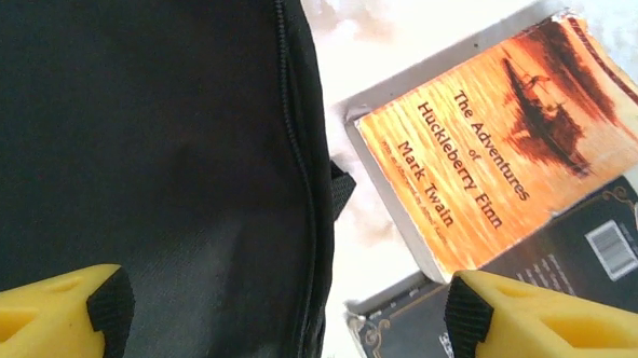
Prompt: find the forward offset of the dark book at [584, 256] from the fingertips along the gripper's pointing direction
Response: about 135 millimetres

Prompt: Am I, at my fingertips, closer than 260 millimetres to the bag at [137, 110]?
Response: yes

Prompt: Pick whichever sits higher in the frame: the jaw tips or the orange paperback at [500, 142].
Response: the orange paperback at [500, 142]

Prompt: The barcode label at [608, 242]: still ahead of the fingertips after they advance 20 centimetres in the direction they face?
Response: no

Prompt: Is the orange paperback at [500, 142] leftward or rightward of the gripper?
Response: right

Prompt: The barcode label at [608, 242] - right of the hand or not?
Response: yes

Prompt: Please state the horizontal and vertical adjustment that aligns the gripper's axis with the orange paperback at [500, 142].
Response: 127 millimetres right; 44 millimetres down

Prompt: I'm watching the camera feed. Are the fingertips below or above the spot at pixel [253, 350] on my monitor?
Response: above

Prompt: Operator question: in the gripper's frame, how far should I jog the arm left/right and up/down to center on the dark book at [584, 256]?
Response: 185 millimetres right; 112 millimetres down

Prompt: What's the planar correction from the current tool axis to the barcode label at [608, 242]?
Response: 203 millimetres right; 106 millimetres down

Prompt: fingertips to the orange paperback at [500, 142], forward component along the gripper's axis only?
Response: about 158 millimetres

